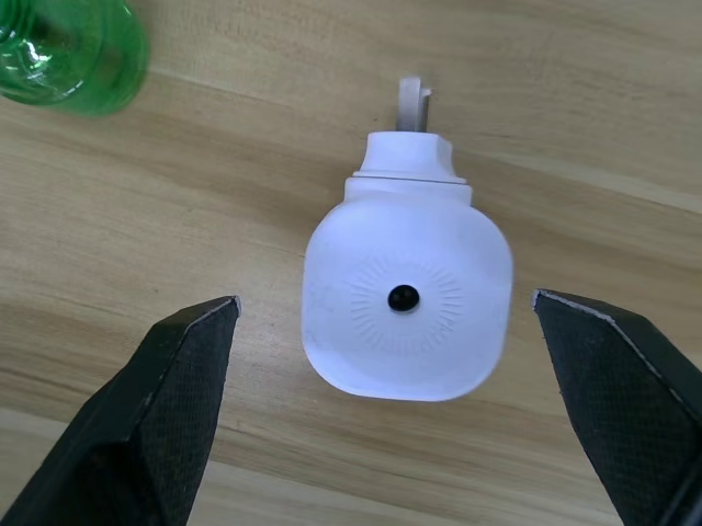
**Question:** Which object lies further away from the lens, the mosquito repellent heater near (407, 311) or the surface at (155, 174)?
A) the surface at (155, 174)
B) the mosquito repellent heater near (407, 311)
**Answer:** A

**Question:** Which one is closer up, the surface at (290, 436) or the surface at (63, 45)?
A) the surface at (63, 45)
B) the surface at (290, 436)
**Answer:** A

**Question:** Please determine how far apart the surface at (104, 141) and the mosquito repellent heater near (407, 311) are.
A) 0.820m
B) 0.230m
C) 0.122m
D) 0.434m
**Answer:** C

